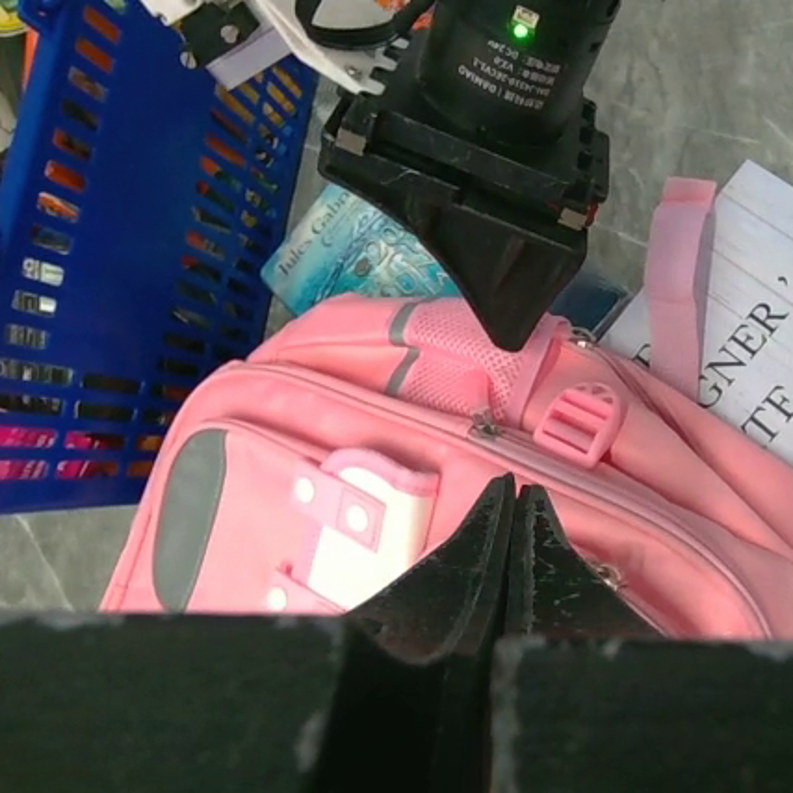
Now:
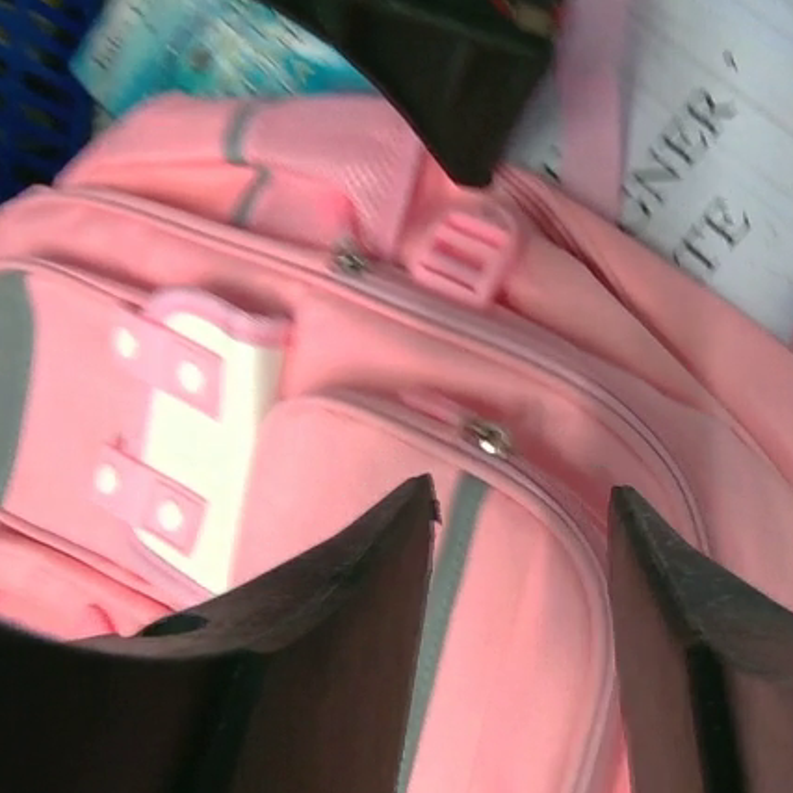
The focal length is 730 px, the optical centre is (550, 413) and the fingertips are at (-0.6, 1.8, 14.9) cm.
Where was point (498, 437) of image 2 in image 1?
[611, 574]
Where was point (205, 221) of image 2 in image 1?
[366, 392]
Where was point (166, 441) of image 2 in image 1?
[329, 569]
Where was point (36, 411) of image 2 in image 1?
[219, 540]
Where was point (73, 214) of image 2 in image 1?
[263, 384]
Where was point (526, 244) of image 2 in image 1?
[627, 416]
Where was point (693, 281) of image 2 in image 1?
[759, 447]
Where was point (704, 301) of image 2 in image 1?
[770, 464]
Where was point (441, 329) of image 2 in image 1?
[560, 485]
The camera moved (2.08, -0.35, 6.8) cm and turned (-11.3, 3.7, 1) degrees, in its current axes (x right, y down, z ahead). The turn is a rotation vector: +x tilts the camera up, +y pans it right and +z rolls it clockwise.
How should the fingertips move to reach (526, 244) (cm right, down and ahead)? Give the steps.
Same point in image 1: (627, 416)
Lens distortion: small
With the camera's turn undone = (627, 416) rotated by (11.3, -3.7, -1) degrees = (579, 270)
Disparity in x = 579 - 526 = 53 px
Pixels from centre = 579 - 550 = 29 px
Depth = (focal length × move right - pixels from centre × move ahead) / disparity = (730 × 2.08 - 29 × 6.8) / 53 = (1518.4 - 197.2) / 53 = 1321.2 / 53 = 24.9 cm
Right of the camera = (x - centre x) × depth / focal length = (526 - 550) × 24.9 / 730 = -0.8 cm
Down from the camera = (y - centre y) × depth / focal length = (244 - 413) × 24.9 / 730 = -5.8 cm
Offset = (right, down, depth) - fingertips = (-0.8, -5.8, 24.9) - (-0.6, 1.8, 14.9) = (-0.2, -7.6, 10.0) cm
Would the fingertips close on that exact spot? no
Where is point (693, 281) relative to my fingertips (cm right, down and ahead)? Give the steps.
Same point in image 1: (759, 447)
Lens distortion: small, but the point shifts too little to triangulate reliably
Estimated depth ≈ 26.3 cm
Right of the camera = (x - centre x) × depth / focal length = (693 - 550) × 26.3 / 730 = 5.2 cm
Down from the camera = (y - centre y) × depth / focal length = (281 - 413) × 26.3 / 730 = -4.8 cm
Offset = (right, down, depth) - fingertips = (5.2, -4.8, 26.3) - (-0.6, 1.8, 14.9) = (5.8, -6.6, 11.4) cm
Would the fingertips close on that exact spot? no
